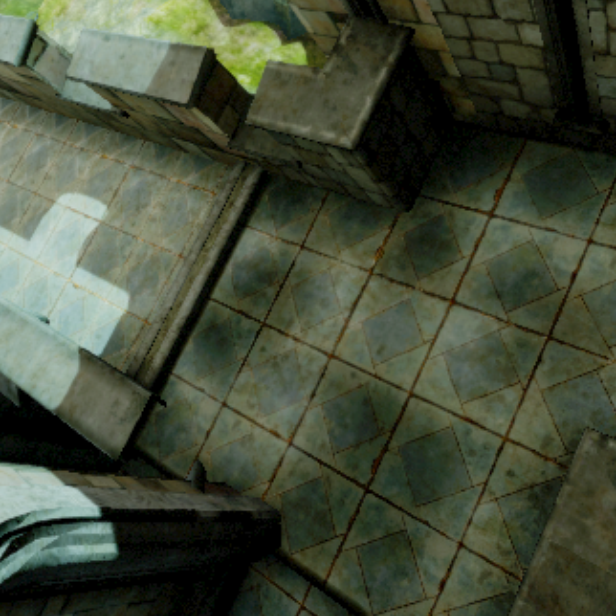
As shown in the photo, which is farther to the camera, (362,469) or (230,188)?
(230,188)

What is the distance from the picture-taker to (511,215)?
6.02 m

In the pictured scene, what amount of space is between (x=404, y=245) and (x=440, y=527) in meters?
2.82

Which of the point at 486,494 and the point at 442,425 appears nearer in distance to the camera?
the point at 486,494

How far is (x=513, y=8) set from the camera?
4464 mm

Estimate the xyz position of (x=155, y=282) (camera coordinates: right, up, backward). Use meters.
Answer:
(-2.05, 0.37, -8.51)

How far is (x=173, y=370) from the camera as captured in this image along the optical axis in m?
7.56

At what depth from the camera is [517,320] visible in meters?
5.69

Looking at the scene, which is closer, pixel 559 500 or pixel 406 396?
pixel 559 500

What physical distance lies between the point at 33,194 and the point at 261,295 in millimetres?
5488

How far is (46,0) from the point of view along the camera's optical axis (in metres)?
31.2

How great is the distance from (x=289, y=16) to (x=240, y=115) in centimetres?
1883

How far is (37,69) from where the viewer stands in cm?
881

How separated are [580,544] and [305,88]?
447 cm

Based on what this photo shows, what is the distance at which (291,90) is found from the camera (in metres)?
5.78

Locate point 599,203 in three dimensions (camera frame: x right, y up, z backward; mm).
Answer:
(2791, 1001, -5616)

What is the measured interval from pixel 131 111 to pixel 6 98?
5.15m

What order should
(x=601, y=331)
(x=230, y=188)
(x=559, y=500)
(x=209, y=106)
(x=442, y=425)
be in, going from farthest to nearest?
(x=230, y=188) > (x=209, y=106) > (x=442, y=425) > (x=601, y=331) > (x=559, y=500)

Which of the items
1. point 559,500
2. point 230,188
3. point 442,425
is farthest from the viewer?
point 230,188

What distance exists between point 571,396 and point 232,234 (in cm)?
438

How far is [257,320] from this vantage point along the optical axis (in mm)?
7172

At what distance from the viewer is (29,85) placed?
9665 mm

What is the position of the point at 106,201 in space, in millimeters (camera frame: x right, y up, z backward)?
(-3052, 1648, -9522)
